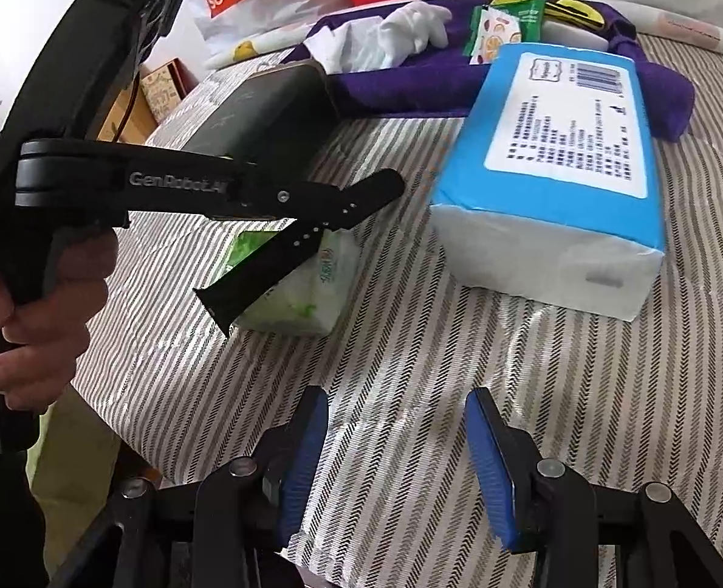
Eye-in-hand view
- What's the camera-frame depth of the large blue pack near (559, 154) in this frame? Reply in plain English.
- 4.8 inches from the camera.
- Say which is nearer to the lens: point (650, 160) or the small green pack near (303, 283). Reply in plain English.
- point (650, 160)
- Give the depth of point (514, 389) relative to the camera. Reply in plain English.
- Roughly 5.7 inches from the viewpoint.
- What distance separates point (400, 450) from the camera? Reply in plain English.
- It's roughly 5.9 inches from the lens.
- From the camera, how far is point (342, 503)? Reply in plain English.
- About 5.7 inches.
